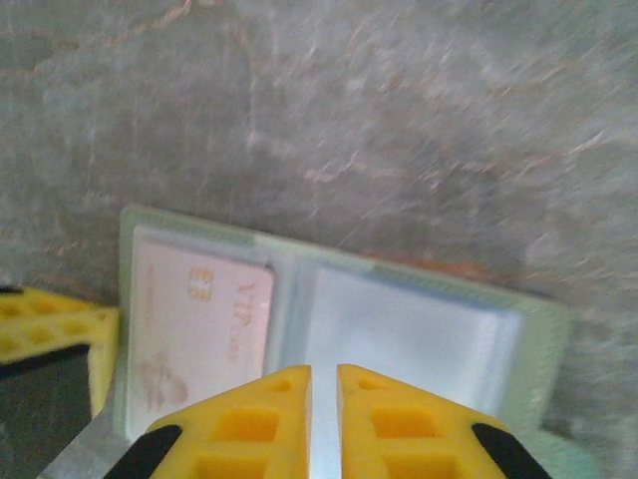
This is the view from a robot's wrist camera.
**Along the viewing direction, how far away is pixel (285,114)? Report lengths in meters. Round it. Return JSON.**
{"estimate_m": 0.13}

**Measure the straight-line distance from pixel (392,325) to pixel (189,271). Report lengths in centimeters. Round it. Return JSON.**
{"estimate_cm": 8}

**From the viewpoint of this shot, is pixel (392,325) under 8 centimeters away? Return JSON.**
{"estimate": false}

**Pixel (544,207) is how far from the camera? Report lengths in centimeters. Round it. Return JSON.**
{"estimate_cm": 11}

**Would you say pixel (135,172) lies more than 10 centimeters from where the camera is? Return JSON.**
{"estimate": true}

